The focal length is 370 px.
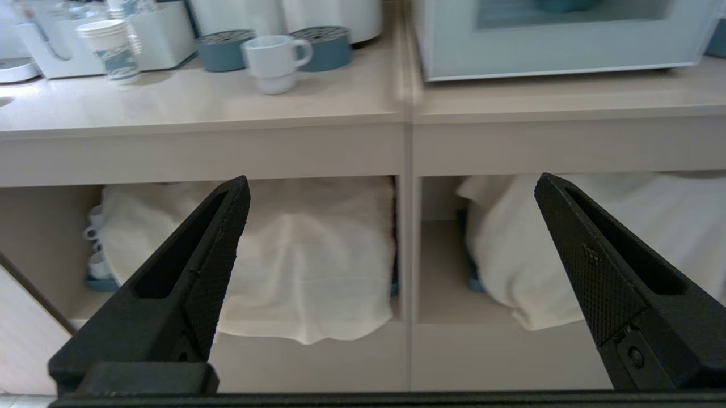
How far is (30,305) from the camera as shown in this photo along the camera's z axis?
824mm

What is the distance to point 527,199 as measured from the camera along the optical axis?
2.279 ft

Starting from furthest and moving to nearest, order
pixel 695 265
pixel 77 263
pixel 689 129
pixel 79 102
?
pixel 77 263
pixel 695 265
pixel 79 102
pixel 689 129

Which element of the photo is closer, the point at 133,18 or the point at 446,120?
the point at 446,120

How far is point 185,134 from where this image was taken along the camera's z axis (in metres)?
0.542

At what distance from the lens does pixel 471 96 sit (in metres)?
0.533

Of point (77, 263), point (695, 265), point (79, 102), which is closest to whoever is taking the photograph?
point (79, 102)

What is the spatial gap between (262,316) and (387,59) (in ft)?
1.993

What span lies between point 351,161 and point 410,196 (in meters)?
0.114

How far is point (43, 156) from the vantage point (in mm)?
583

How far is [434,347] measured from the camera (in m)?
0.859

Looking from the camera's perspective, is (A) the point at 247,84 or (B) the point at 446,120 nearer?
(B) the point at 446,120

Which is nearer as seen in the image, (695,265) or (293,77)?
(293,77)

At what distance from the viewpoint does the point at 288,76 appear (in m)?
0.580

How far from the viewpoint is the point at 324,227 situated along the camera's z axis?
31.13 inches

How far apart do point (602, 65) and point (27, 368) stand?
1518 millimetres

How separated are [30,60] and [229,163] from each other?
593 mm

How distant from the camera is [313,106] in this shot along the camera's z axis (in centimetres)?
54.2

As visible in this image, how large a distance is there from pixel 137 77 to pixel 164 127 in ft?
0.869

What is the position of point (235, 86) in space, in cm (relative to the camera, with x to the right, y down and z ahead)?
(-22.6, -20.0, 63.7)

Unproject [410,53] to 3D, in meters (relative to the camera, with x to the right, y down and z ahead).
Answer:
(0.074, -0.249, 0.616)

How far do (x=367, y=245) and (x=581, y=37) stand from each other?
1.728ft

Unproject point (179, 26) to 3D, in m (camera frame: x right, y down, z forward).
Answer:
(-0.388, -0.366, 0.763)
